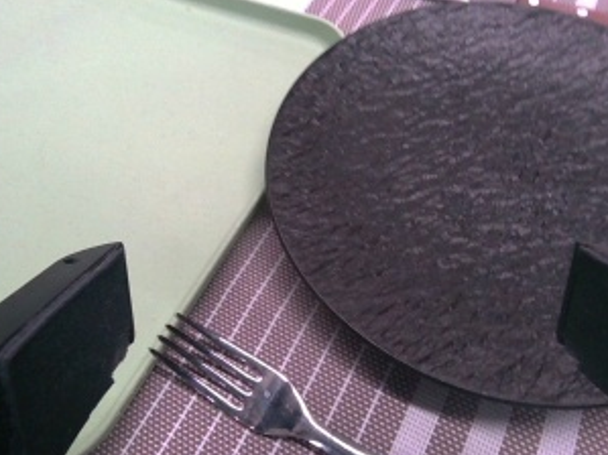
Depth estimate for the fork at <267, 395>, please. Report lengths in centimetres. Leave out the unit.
17.2
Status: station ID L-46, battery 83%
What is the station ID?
L-46
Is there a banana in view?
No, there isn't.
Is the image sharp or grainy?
The image looks somewhat grainy and soft.
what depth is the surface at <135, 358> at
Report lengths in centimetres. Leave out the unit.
18.2
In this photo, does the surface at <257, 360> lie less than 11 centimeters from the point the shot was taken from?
no
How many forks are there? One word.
One
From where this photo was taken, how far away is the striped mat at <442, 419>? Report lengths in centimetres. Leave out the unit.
16.3
